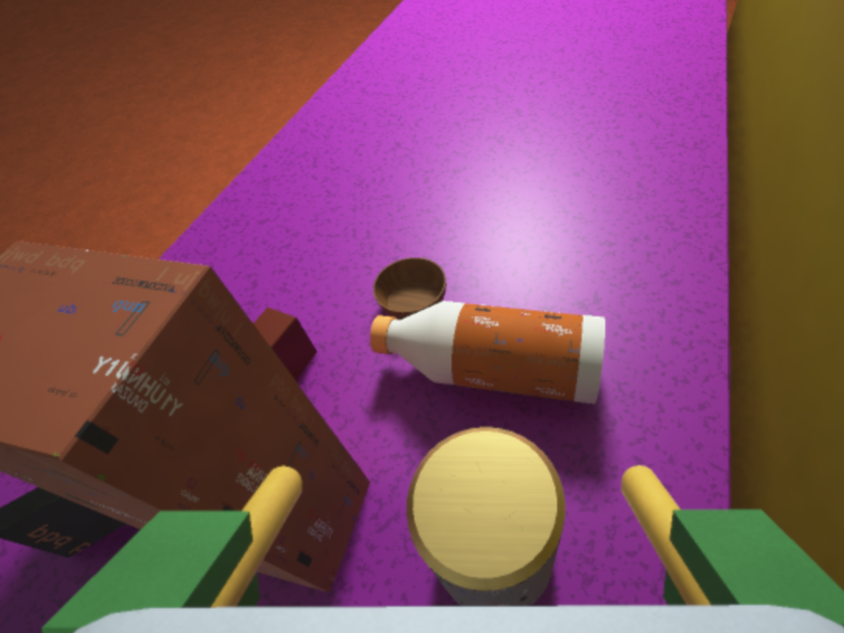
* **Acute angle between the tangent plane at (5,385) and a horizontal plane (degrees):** 0
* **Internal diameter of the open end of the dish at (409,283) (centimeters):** 6
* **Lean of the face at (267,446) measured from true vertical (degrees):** 0
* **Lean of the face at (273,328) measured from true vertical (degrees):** 89
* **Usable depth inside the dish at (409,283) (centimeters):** 2
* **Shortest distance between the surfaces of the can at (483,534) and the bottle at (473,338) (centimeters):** 7
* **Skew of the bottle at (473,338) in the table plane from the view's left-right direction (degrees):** 15
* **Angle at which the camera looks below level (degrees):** 50
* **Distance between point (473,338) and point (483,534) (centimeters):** 15
